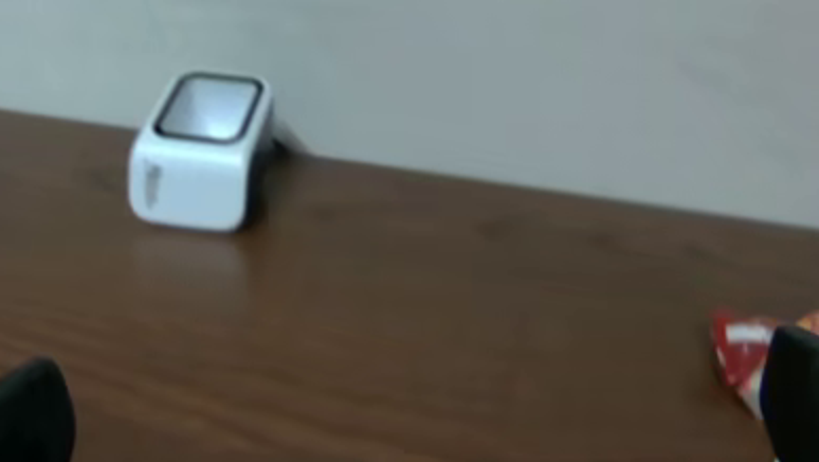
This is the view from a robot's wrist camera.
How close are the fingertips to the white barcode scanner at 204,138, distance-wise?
43.9 cm
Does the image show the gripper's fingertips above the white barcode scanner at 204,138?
no
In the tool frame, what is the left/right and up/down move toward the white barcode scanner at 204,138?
left 14.6 cm, down 12.9 cm
